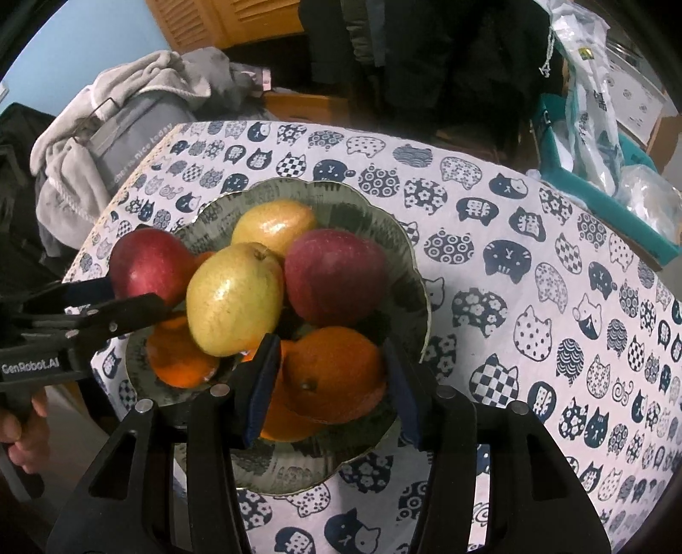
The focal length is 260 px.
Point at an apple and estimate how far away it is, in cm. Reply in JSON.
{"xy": [335, 272], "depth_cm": 14.7}
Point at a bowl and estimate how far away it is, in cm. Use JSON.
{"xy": [271, 468], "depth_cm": 15.2}
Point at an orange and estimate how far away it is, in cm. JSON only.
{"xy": [335, 373], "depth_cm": 9.3}
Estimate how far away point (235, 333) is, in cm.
14.3
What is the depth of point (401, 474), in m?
0.123
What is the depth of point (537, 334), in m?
0.141
